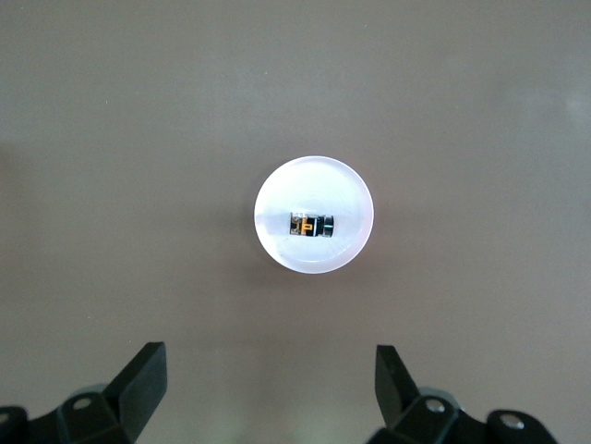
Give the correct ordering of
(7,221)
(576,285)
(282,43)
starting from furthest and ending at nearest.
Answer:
(576,285) → (7,221) → (282,43)

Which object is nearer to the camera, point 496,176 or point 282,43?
point 282,43

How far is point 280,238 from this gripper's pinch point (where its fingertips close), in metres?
0.414

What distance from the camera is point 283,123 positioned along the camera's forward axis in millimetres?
546

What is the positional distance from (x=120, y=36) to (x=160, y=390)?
0.543 m

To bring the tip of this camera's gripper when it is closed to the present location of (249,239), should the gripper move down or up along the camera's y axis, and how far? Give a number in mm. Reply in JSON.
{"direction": "up", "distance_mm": 35}

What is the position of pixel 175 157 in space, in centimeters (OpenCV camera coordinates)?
(-18.8, -10.2, 55.1)

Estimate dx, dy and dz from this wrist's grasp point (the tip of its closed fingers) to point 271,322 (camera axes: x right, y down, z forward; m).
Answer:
(-0.035, 0.108, 0.445)

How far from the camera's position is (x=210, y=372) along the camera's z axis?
0.624 meters

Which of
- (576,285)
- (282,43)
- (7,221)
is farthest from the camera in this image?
(576,285)

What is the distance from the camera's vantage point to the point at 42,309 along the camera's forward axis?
1.942 ft

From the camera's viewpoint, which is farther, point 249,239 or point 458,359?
point 458,359

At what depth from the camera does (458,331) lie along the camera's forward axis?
0.622m

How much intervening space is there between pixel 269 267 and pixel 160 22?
0.402 m

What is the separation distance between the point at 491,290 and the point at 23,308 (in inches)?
31.15

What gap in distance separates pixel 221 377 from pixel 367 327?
0.892ft

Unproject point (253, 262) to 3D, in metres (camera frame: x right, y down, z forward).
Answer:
(-0.073, 0.063, 0.587)

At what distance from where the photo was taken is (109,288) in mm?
589

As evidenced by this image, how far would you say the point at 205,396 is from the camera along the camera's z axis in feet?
2.074

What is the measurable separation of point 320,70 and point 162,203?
1.048 feet

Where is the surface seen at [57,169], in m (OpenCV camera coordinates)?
(-0.372, -0.083, 0.549)

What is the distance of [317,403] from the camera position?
642 mm

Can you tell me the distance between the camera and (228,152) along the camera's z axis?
0.552 meters

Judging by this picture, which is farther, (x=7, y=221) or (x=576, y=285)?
(x=576, y=285)

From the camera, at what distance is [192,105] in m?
0.537

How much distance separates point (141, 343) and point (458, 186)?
1.938 ft

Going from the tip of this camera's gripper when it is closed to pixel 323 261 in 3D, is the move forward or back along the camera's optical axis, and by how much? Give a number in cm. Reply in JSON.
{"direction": "forward", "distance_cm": 42.0}
